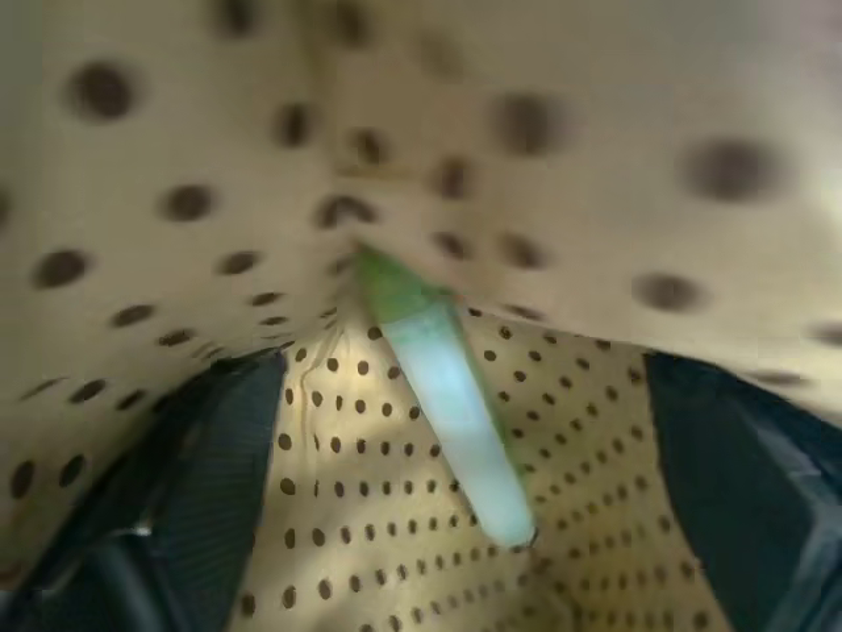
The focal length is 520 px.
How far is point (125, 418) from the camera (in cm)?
7.1
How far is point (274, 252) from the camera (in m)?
0.070
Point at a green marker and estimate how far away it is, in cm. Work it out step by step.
Location: (447, 396)
Opposite edges: (421, 408), (478, 378)
Size in pixels = sqrt((478 - 421)^2 + (408 - 378)^2) = 64 px
Real size ≈ 1.6 cm
Distance = focal length * real size / size in pixels = 520 * 1.6 / 64 = 13.0 cm
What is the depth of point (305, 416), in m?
0.125
